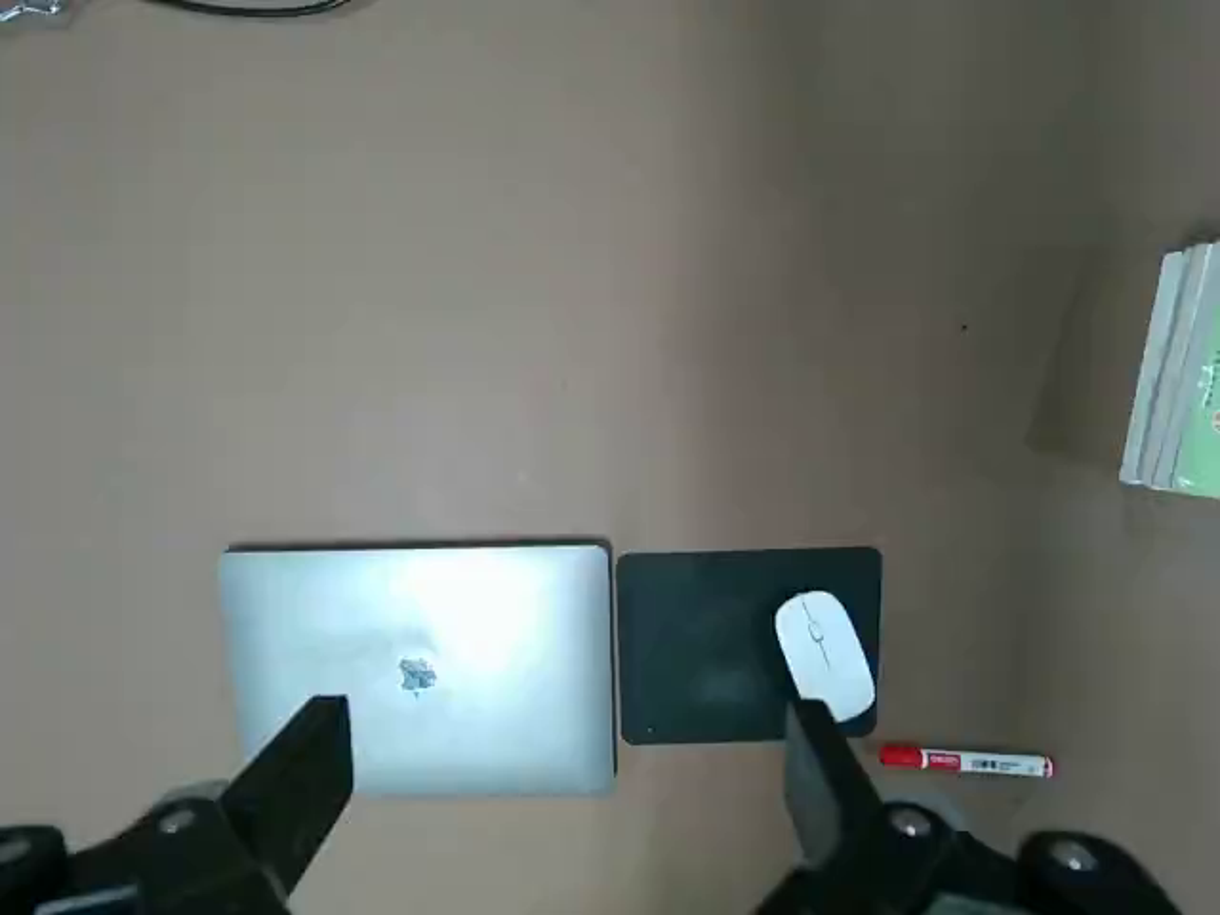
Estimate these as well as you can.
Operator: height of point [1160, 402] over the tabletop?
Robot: 2.6 centimeters
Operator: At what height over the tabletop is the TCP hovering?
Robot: 41.5 centimeters
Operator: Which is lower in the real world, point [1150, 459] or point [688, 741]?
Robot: Point [688, 741]
